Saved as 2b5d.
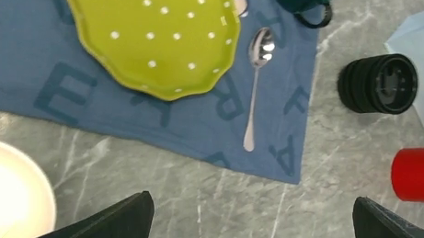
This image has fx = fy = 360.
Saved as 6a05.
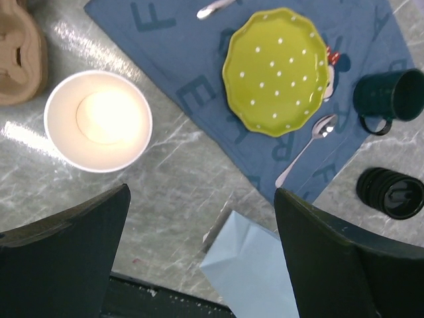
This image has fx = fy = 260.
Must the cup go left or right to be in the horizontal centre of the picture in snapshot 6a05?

right

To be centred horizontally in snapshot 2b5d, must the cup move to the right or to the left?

left

